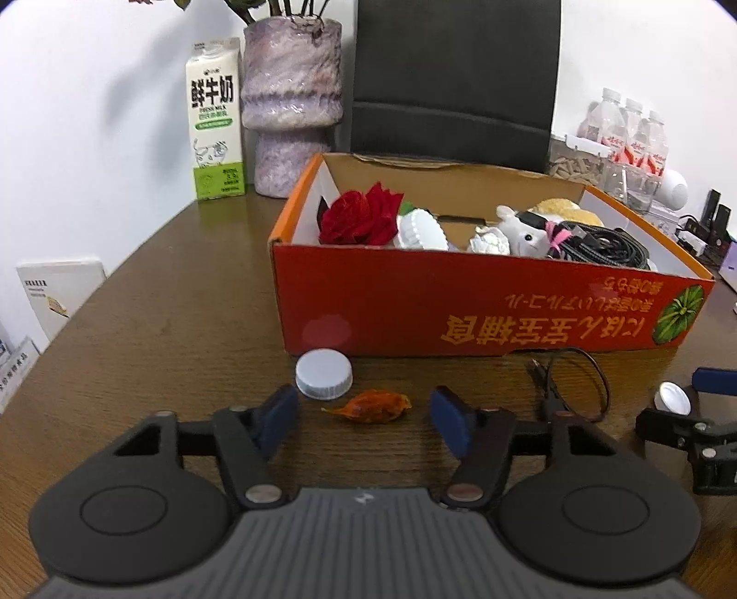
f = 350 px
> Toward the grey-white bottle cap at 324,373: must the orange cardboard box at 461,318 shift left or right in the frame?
Left.
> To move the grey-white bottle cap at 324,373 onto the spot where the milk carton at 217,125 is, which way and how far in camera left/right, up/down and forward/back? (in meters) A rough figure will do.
0.17 m to the left, 0.27 m up, 0.21 m forward.
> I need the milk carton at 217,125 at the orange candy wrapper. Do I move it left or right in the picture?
Right.
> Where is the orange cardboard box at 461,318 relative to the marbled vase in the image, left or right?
Right.
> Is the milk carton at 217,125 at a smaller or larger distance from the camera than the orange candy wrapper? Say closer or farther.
Farther.
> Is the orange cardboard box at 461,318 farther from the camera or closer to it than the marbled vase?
Closer.
